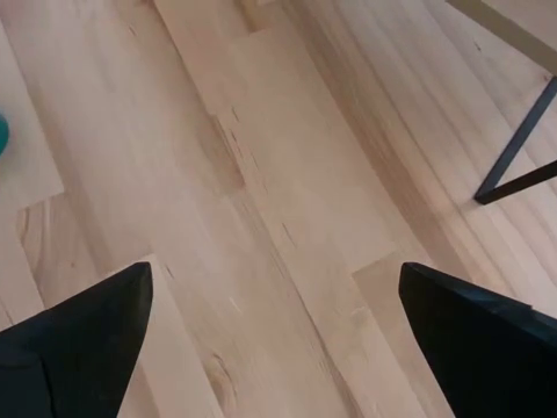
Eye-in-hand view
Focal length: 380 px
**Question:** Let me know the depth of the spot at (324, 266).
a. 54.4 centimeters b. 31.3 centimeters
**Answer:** b. 31.3 centimeters

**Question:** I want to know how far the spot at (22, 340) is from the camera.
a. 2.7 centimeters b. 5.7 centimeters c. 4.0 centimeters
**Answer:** b. 5.7 centimeters

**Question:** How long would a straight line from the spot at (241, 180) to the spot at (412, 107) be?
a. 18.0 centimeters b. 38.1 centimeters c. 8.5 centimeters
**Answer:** a. 18.0 centimeters

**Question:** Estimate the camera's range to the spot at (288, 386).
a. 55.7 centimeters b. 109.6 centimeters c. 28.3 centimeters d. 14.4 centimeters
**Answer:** c. 28.3 centimeters

